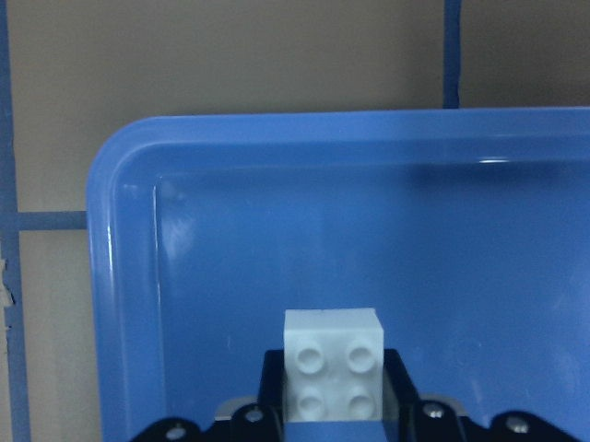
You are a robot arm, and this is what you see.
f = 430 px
Input: The point at (534, 220) is how far from the camera?
a) 4.5 cm b) 7.8 cm c) 23.9 cm d) 13.7 cm
Output: c)
Input: In this photo, does the point at (335, 240) lie less than 44 cm from the point the shot was taken from?
a) Yes b) No
Output: a)
Input: Tell me the distance from the camera to the point at (465, 269).
a) 11.2 cm b) 23.8 cm c) 16.3 cm d) 7.6 cm
Output: b)
Input: What is the Euclidean distance between the point at (335, 240) and the point at (560, 304)?
a) 7.6 cm b) 42.6 cm c) 13.5 cm d) 24.0 cm
Output: c)
Input: What distance is the point at (14, 296) from the camera at?
a) 58.3 cm b) 22.7 cm c) 36.3 cm
Output: b)
Input: Check whether the distance from the camera to the point at (560, 304) is below 39 cm.
a) No b) Yes
Output: b)
Input: i need the depth for the point at (29, 413)
a) 23.1 cm b) 36.4 cm
Output: a)
